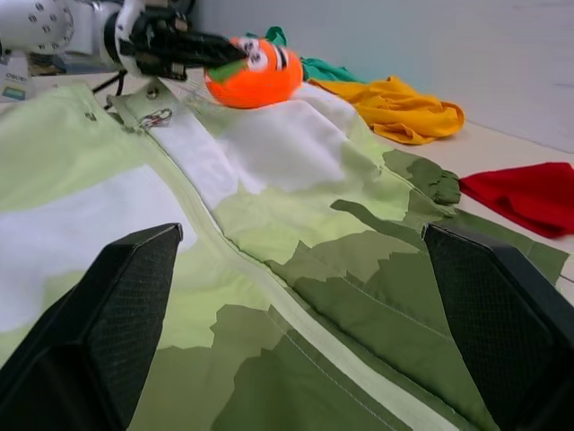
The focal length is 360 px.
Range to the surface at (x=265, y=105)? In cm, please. 35.8 cm
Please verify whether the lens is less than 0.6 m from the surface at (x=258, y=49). yes
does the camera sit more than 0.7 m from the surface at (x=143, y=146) no
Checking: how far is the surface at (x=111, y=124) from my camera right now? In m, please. 0.340 m
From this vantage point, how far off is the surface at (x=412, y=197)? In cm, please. 36.2 cm
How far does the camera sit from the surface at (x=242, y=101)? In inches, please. 14.0 in
